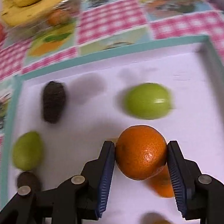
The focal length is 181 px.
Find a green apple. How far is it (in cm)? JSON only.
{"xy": [148, 101], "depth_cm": 17.5}
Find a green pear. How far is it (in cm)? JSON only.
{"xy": [28, 150], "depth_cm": 17.4}
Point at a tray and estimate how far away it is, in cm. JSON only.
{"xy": [110, 53], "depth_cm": 23.0}
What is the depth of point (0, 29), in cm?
36.3
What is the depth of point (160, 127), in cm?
19.5
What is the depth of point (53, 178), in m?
0.185
